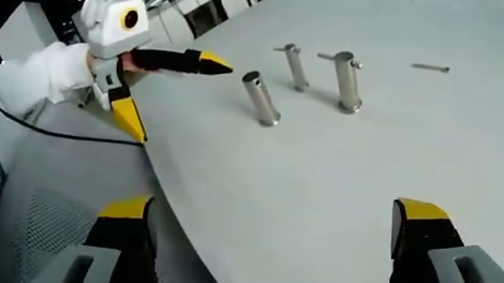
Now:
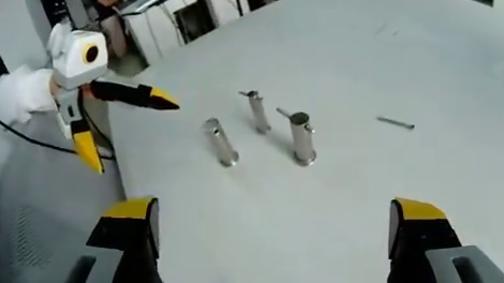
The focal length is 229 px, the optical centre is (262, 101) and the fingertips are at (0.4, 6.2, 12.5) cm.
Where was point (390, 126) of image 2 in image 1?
[425, 71]
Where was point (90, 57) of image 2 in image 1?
[129, 23]
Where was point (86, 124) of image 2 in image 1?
[126, 91]
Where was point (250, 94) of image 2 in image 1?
[287, 48]
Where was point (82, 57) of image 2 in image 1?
[120, 23]
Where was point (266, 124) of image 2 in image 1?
[304, 81]
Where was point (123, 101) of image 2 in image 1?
[169, 68]
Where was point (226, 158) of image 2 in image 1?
[268, 117]
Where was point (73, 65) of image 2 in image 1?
[110, 33]
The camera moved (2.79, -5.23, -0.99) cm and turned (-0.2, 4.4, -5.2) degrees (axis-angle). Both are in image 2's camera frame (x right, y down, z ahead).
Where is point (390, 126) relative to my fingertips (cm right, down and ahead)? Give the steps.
In image 1: (425, 71)
Lens distortion: too large to triangulate
Depth ≈ 25.6 cm
Right of the camera ≈ 16.1 cm
Down from the camera ≈ 3.1 cm
Offset = (right, down, depth) - fingertips = (16.1, 3.1, 25.6) - (0.4, 6.2, 12.5) = (15.7, -3.1, 13.1) cm
Between the fingers? no
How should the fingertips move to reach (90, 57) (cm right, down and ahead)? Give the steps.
In image 1: (129, 23)
Lens distortion: too large to triangulate
Depth ≈ 22.3 cm
Right of the camera ≈ -21.5 cm
Down from the camera ≈ -5.6 cm
Offset = (right, down, depth) - fingertips = (-21.5, -5.6, 22.3) - (0.4, 6.2, 12.5) = (-21.9, -11.8, 9.8) cm
Between the fingers? no
